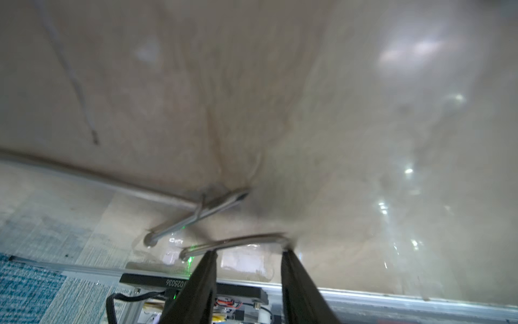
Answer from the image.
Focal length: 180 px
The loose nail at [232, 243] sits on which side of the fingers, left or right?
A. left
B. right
A. left
